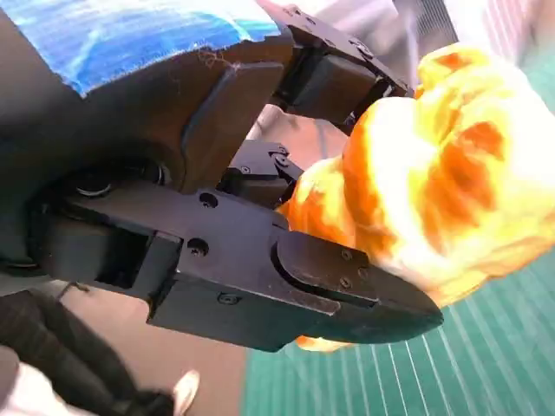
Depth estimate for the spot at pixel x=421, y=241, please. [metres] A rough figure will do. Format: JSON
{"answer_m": 0.09}
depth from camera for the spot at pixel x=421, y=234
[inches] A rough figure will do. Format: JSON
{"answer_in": 4}
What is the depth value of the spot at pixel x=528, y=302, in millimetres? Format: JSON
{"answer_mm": 155}
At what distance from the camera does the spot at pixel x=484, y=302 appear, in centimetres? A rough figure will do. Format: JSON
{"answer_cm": 17}
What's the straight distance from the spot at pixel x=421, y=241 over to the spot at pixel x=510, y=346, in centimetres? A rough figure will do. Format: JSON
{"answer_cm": 10}
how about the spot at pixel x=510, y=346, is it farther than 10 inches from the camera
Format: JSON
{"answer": false}
